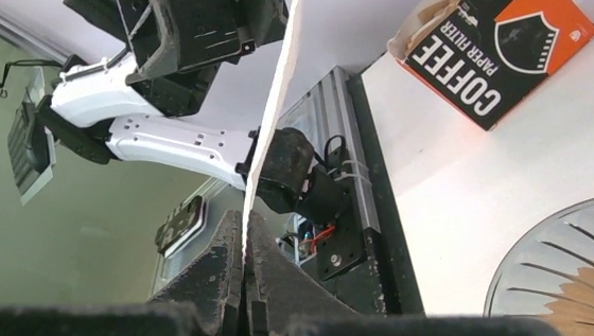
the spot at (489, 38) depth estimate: 44 cm
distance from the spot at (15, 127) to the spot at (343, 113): 65 cm
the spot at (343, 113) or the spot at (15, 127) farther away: The spot at (15, 127)
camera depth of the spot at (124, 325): 3 cm
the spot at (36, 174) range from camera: 79 cm
